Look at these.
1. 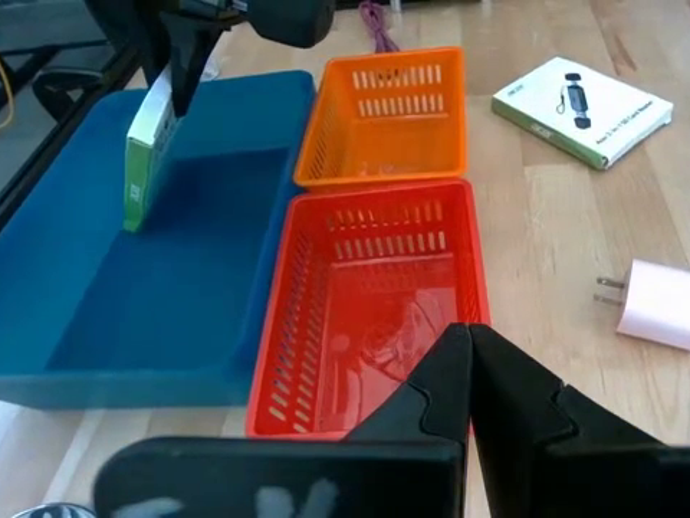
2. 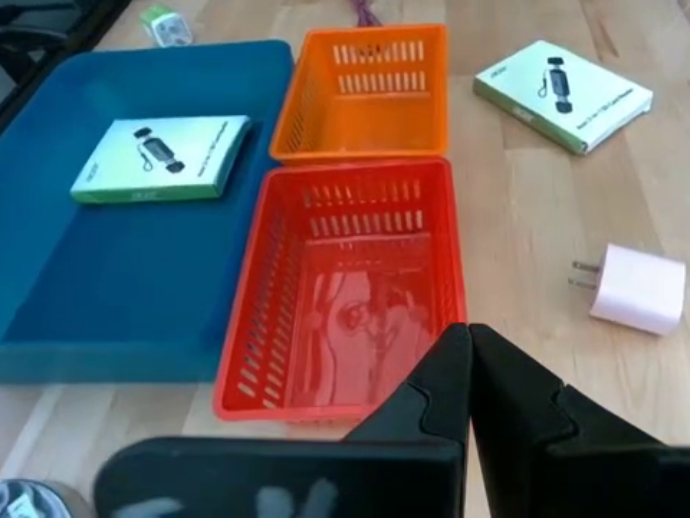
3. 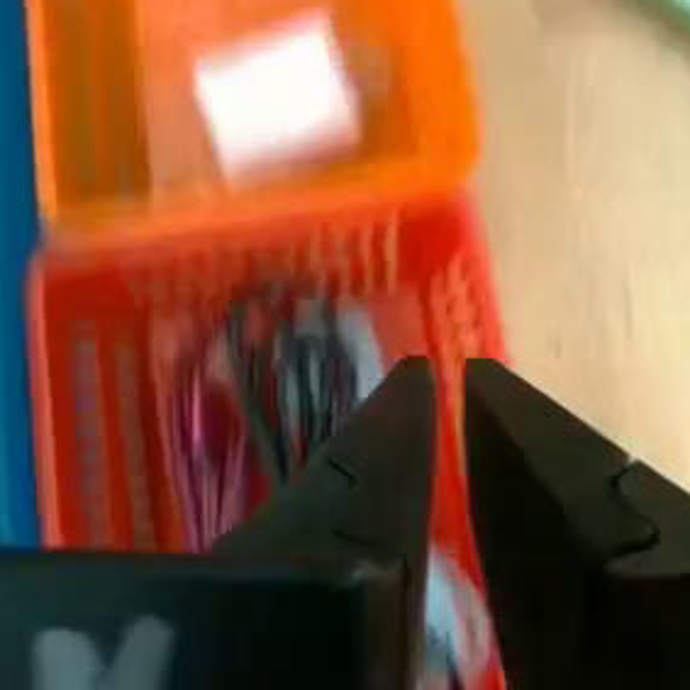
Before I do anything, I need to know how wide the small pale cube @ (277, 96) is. Approx. 43 millimeters
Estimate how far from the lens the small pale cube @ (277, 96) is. Approx. 230 millimeters
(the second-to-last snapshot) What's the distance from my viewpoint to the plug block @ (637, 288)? Approx. 250 millimeters
